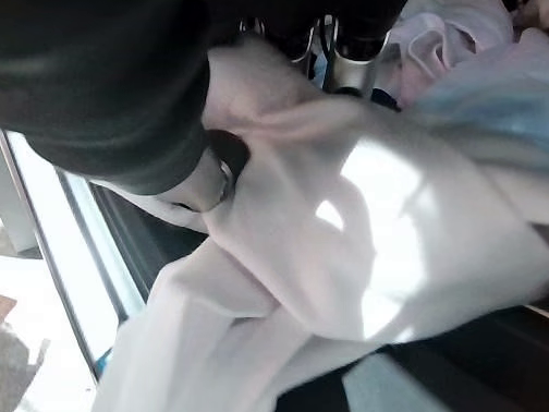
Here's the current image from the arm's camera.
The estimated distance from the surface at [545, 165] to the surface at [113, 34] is 109 mm.
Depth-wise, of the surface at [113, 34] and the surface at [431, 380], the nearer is the surface at [113, 34].
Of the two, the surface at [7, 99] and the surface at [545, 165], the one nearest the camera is the surface at [7, 99].
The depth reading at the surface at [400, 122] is 100 mm.
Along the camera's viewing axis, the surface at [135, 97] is 56 mm out.
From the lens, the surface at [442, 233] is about 94 mm away.
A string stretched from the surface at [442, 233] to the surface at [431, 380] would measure 52 mm.
